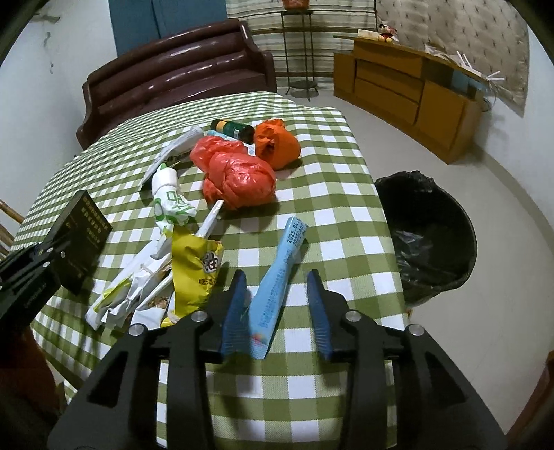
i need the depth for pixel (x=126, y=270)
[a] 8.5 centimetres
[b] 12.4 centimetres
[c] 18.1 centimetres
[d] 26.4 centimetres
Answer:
b
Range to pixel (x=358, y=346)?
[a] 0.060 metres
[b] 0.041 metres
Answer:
a
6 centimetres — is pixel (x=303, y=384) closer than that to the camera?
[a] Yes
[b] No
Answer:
b
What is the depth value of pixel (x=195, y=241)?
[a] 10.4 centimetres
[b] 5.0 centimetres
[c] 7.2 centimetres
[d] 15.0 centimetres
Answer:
a
